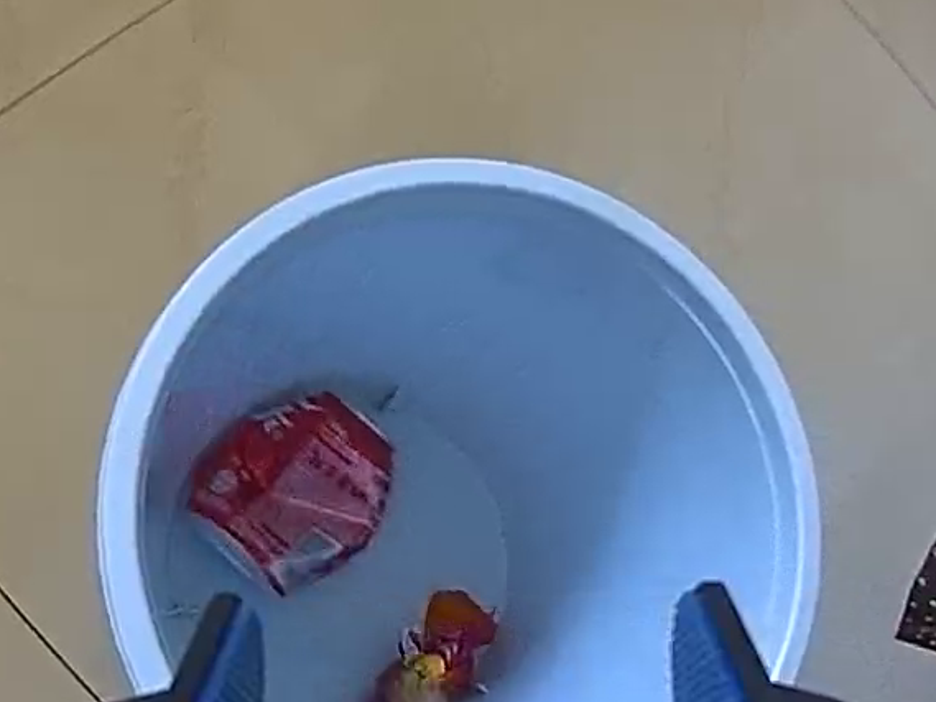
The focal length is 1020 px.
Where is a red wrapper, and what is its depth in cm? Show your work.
Pixel: (293, 490)
Opposite edges: (227, 550), (371, 421)
Span in the image = √((371 - 227)² + (550 - 421)²) = 193 px
True span ≈ 9.9 cm
Depth = focal length · true span / span in the image = 1020 · 9.9 / 193 = 52.3 cm
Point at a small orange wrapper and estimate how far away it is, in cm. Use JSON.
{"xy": [440, 637], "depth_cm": 54.6}
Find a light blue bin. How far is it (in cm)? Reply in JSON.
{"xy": [454, 178], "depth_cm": 33.8}
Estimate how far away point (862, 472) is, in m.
0.690
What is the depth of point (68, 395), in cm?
53.2
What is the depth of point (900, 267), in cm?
75.3
